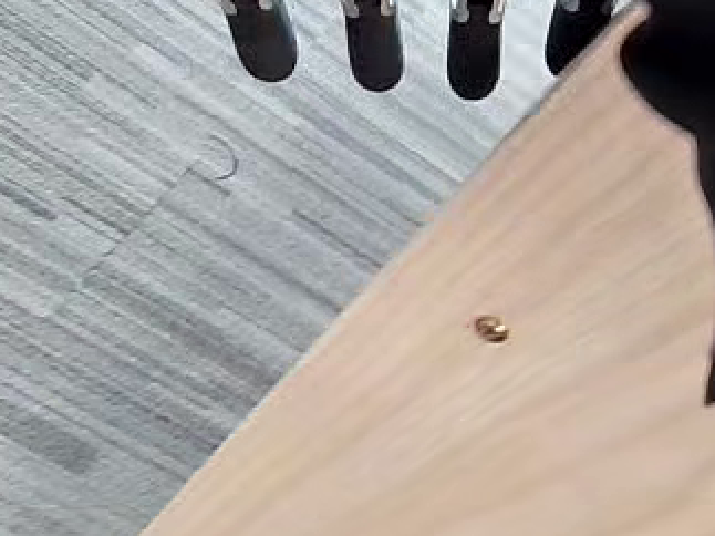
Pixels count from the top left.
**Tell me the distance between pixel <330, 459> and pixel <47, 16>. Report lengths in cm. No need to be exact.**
approximately 100 centimetres

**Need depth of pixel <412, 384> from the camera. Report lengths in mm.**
approximately 194 millimetres

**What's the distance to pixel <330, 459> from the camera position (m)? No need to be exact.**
approximately 0.24 metres

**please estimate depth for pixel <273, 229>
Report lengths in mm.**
approximately 1011 millimetres

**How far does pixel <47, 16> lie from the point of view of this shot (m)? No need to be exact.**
approximately 1.03 metres

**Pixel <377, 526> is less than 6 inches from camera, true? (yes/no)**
no

